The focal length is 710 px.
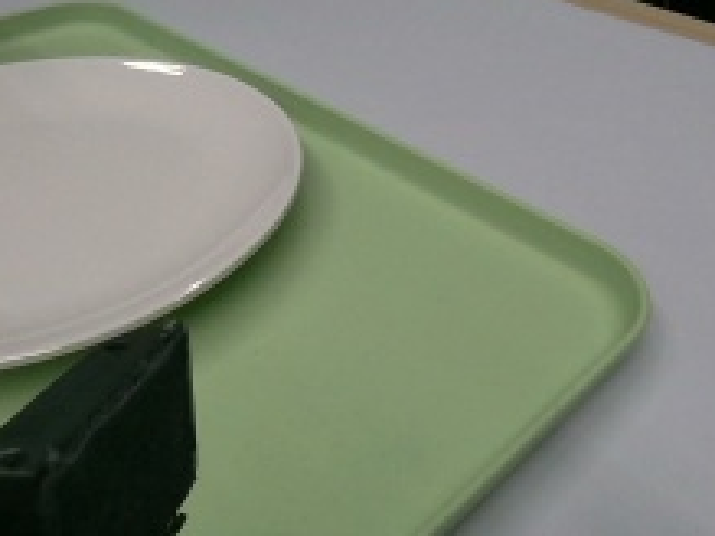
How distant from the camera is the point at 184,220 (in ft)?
0.898

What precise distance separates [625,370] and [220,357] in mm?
127

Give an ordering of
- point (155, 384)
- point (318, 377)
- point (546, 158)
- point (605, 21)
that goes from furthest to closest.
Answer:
point (605, 21), point (546, 158), point (318, 377), point (155, 384)

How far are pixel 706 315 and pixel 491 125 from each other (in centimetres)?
14.2

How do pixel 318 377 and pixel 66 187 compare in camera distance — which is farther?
pixel 66 187

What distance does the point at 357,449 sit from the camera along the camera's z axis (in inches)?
7.65

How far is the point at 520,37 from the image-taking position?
411mm

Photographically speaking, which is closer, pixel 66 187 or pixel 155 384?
pixel 155 384

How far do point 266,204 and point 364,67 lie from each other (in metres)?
0.161

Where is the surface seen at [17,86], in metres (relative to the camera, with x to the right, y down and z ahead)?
(-0.155, -0.083, 0.337)

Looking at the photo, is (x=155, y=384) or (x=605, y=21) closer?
(x=155, y=384)

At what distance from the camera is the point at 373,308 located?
23.7 centimetres

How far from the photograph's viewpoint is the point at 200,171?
0.974 feet

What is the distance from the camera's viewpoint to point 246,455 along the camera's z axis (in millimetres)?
194

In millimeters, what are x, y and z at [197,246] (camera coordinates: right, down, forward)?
(-57, -7, 258)

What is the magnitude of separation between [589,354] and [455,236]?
0.070 m

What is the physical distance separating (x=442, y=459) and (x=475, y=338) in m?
0.047

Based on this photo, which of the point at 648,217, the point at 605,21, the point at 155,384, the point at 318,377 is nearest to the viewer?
the point at 155,384

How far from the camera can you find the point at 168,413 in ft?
0.287

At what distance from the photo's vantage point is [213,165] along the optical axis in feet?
0.973

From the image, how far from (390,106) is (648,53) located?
15.4 cm

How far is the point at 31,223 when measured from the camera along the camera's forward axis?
0.277m

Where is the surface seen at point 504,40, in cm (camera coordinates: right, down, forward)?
(8.5, -13.0, 40.9)
